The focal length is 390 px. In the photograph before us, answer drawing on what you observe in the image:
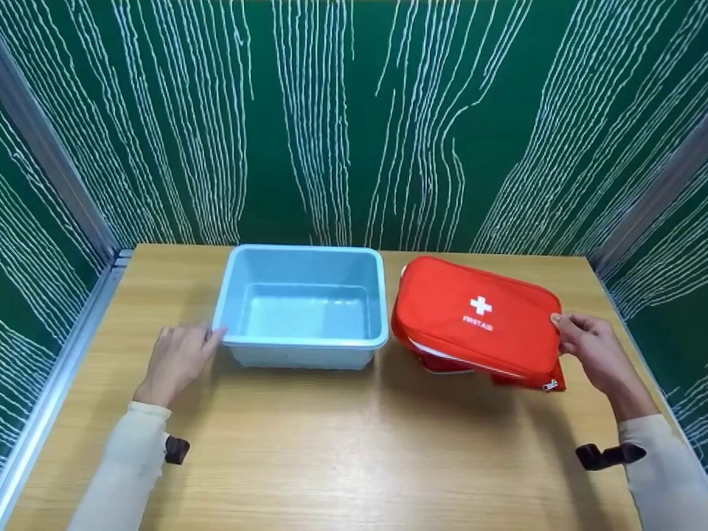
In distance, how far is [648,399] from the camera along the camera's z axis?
493 millimetres

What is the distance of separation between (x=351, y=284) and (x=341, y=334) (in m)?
0.10

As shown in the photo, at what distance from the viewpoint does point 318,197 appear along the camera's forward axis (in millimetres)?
831

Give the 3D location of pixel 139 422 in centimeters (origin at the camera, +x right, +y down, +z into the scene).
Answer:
(-26.6, 19.4, 46.5)

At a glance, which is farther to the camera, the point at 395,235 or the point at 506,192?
the point at 395,235

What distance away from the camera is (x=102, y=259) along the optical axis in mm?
909

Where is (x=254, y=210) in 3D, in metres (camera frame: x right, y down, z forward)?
(-0.223, -0.122, 0.855)

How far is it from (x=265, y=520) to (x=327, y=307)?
15.87 inches

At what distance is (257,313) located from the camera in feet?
2.64

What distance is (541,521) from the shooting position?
1.988 feet

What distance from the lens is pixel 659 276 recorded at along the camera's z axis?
2.770 feet

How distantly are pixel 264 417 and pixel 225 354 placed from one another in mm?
150

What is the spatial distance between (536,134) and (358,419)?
1.983 ft

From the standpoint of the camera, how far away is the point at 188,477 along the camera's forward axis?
60.3 centimetres

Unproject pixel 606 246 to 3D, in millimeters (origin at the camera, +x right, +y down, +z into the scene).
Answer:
(597, -44, 958)

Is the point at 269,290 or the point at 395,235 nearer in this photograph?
the point at 269,290

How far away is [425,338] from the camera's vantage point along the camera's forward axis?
0.58 m

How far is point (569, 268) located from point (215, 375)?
82.2 cm

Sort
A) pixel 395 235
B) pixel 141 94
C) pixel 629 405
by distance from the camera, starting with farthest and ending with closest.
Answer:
pixel 395 235
pixel 141 94
pixel 629 405

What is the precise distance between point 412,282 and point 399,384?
0.770 ft

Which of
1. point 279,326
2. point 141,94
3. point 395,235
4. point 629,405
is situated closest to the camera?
point 629,405

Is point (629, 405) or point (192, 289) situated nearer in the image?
point (629, 405)

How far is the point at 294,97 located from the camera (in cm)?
66.0
